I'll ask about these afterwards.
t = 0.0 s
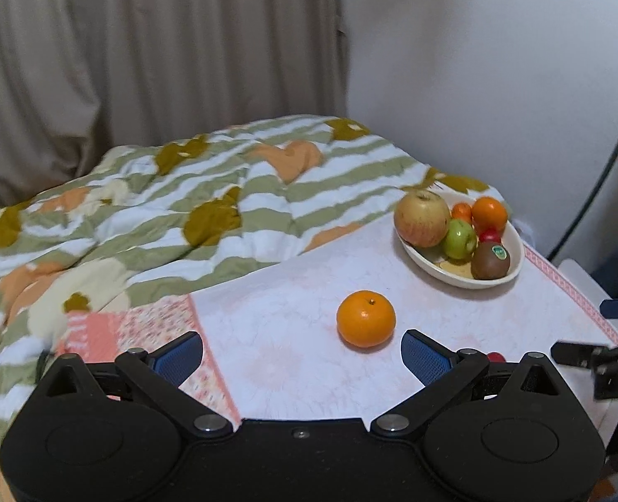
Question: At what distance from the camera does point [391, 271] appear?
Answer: The distance from the camera to point [391, 271] is 38.6 cm.

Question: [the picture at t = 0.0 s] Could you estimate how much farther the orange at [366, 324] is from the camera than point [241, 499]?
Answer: With point [241, 499] set to zero depth, the orange at [366, 324] sits at 24.7 cm.

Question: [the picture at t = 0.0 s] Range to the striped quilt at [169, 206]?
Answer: The depth of the striped quilt at [169, 206] is 81.9 cm.

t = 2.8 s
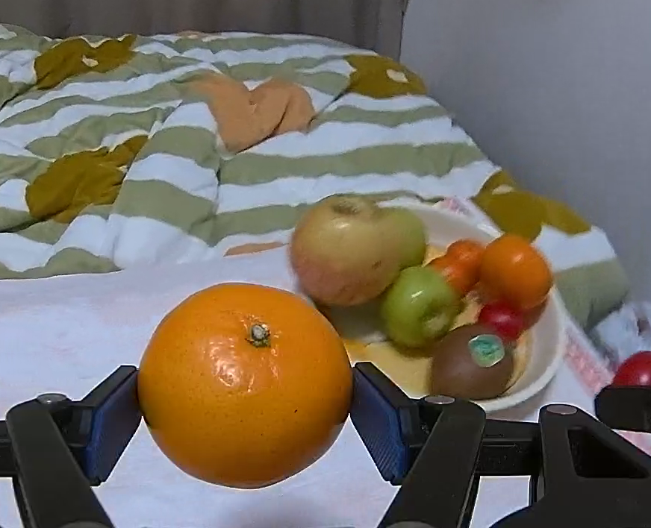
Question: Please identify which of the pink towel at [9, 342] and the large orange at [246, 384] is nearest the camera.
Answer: Comparing the pink towel at [9, 342] and the large orange at [246, 384], the smaller distance from the camera belongs to the large orange.

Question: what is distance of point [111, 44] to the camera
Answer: Point [111, 44] has a depth from the camera of 115.9 cm.

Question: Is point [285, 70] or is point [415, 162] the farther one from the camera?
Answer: Between point [285, 70] and point [415, 162], the object deeper in the scene is point [285, 70].

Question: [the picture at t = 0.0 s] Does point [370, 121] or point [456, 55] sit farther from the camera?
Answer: Between point [456, 55] and point [370, 121], the one that lies farther from the camera is point [370, 121].

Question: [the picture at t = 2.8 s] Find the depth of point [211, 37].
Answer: Relative to the camera, point [211, 37] sits at a depth of 124.7 cm.

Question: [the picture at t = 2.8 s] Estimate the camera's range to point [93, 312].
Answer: The estimated depth of point [93, 312] from the camera is 36.9 cm.

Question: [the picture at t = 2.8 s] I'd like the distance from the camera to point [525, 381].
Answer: Point [525, 381] appears at a camera distance of 36.6 cm.

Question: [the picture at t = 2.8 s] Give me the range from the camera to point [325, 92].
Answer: In camera coordinates, point [325, 92] has a depth of 105.8 cm.

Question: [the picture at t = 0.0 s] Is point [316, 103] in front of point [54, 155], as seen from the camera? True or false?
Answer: false

